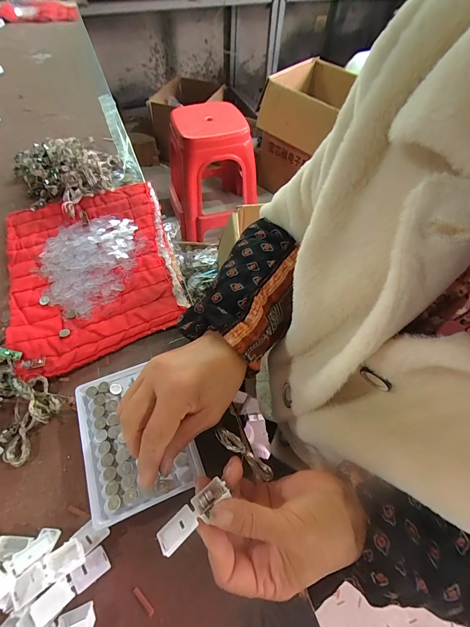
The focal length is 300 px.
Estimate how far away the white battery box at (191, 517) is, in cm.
21.6
